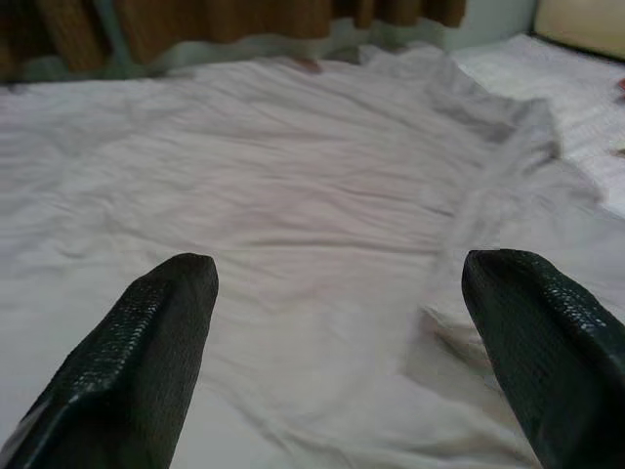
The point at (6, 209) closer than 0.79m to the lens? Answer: Yes.
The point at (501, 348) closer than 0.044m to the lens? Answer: No.
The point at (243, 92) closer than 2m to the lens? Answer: Yes.
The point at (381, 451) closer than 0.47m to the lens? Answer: Yes.
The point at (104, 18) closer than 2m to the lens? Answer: Yes.
